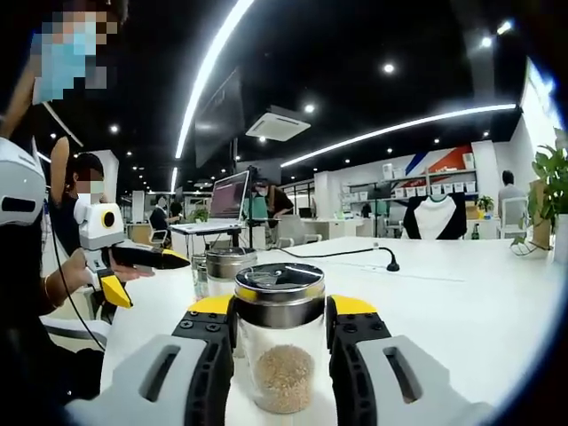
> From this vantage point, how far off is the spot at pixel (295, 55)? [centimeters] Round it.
182 centimeters.
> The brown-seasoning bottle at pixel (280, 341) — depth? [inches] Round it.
3 inches.
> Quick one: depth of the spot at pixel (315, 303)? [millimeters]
95 millimeters.
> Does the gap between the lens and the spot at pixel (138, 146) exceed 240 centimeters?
Yes.
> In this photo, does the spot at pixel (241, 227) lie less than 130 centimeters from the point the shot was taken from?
Yes.
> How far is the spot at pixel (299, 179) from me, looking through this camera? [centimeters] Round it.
583 centimeters.
